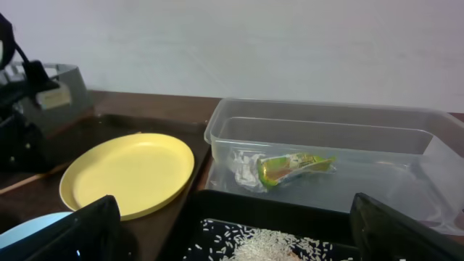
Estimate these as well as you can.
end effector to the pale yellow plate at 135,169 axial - 23.5 cm.
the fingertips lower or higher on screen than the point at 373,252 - Higher.
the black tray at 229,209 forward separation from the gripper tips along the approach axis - 14.2 cm.
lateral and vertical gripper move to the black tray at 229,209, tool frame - 0.1 cm left, 13.1 cm down.
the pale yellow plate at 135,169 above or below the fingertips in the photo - Above.
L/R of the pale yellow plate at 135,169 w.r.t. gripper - Left.
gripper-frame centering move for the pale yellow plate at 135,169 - 14.8 cm left, 13.7 cm down.
